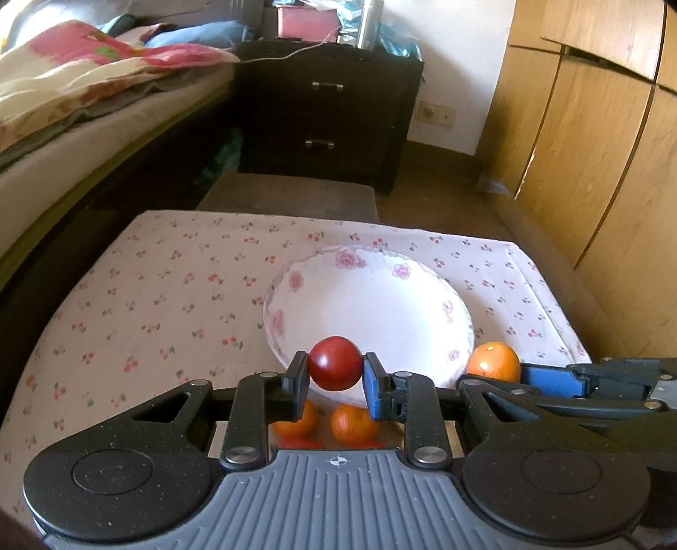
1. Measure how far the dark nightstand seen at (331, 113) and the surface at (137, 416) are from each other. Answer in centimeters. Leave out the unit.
99.5
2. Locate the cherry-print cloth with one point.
(147, 306)
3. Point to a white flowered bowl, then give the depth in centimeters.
(369, 306), 31.3 centimeters
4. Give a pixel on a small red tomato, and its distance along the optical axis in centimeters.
(335, 363), 13.9 centimeters
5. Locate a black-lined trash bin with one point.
not in this picture
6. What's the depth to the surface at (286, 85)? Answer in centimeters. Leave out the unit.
83.6
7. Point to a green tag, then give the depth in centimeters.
no green tag in view
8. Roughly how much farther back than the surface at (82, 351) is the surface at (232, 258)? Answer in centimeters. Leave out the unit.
13.6
